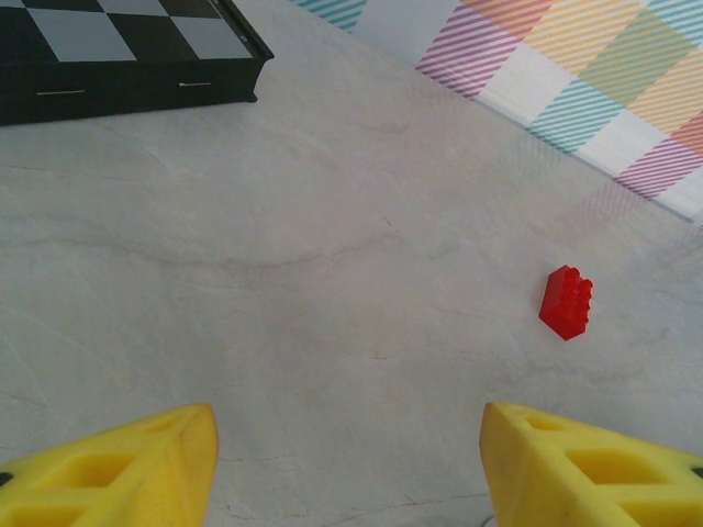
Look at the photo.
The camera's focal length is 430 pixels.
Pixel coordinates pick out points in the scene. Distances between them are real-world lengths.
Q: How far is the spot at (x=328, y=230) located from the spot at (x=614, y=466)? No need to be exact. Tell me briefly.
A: Approximately 24 cm.
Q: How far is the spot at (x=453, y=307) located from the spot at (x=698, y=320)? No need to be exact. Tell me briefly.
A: Approximately 38 cm.
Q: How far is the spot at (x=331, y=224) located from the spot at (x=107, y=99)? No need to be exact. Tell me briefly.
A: Approximately 16 cm.
